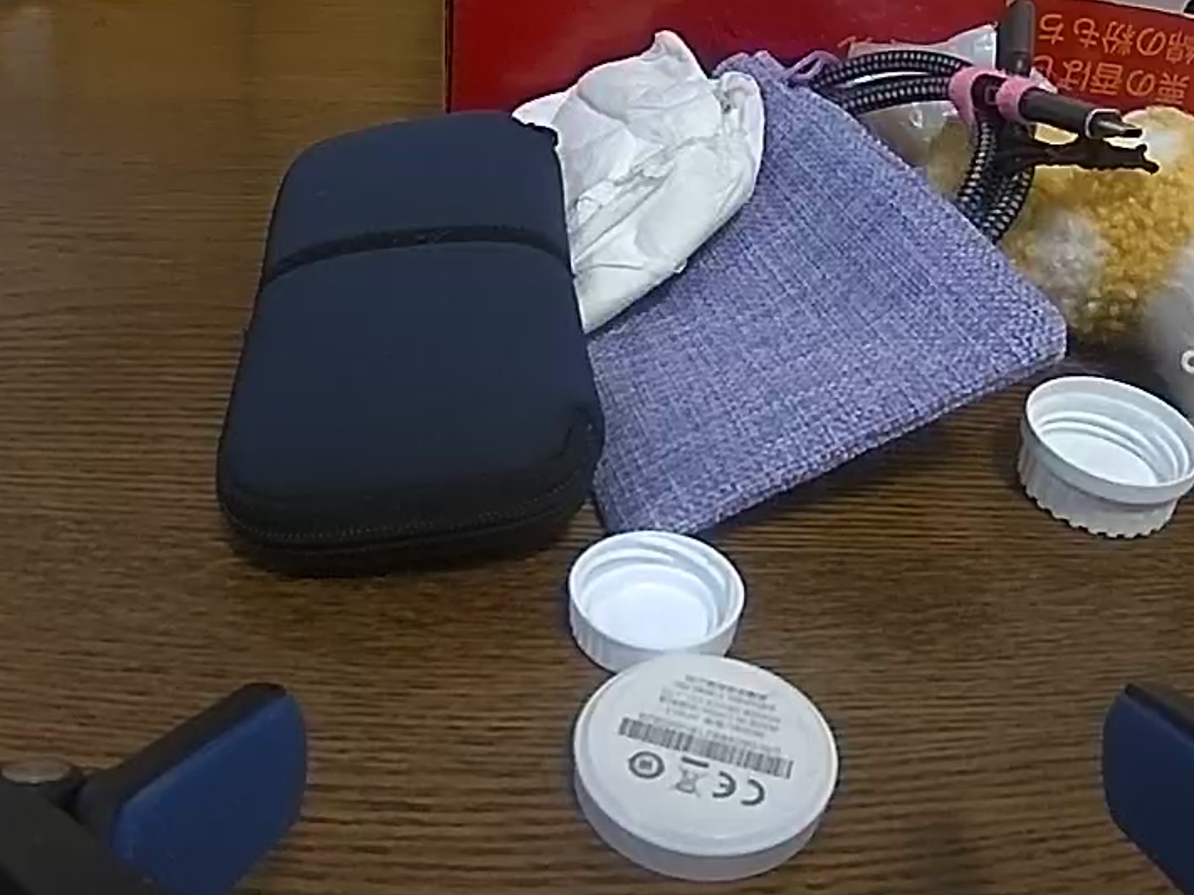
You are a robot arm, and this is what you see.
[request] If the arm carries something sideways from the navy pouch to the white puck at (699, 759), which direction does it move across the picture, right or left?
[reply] right
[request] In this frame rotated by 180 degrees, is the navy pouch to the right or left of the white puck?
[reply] right
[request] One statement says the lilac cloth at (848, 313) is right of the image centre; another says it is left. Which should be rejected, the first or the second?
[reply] the second
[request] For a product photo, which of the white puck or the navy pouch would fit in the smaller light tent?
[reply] the white puck
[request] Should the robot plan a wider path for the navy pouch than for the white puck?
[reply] yes
